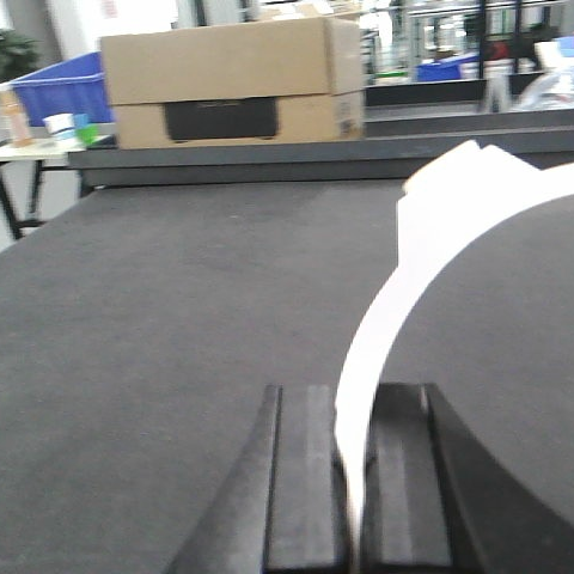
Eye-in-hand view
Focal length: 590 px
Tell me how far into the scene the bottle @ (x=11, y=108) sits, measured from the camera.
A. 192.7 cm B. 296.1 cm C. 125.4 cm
A. 192.7 cm
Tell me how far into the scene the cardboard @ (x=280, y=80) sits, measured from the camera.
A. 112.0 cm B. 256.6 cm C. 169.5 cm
A. 112.0 cm
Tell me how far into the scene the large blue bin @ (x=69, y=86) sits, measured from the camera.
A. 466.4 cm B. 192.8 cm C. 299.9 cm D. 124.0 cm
B. 192.8 cm
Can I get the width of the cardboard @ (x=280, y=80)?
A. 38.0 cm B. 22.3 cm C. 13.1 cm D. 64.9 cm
B. 22.3 cm
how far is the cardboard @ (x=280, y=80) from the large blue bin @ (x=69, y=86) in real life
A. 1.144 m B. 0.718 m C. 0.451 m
A. 1.144 m
